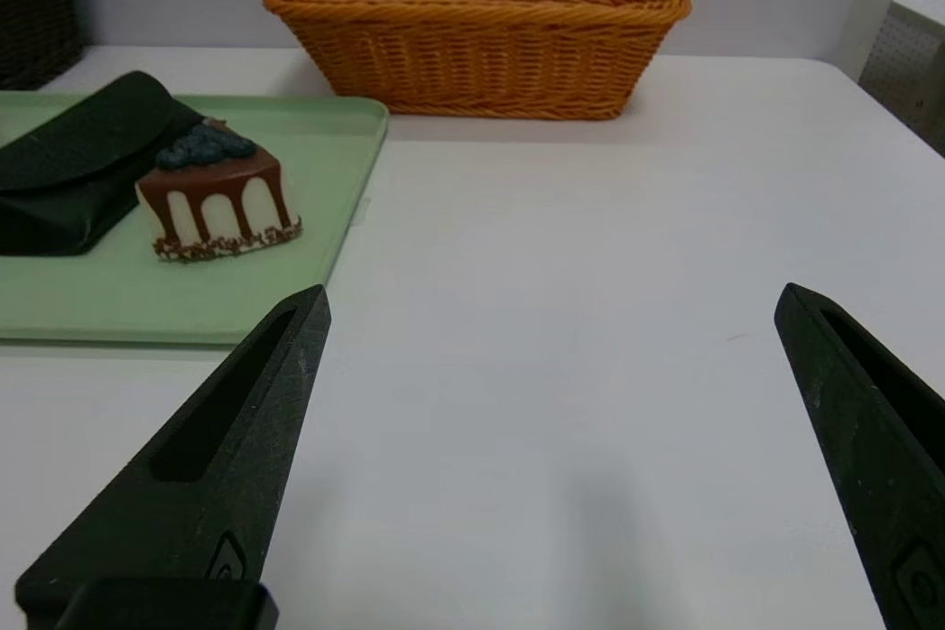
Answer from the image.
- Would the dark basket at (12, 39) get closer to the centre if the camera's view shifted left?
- yes
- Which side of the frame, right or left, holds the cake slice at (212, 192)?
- left
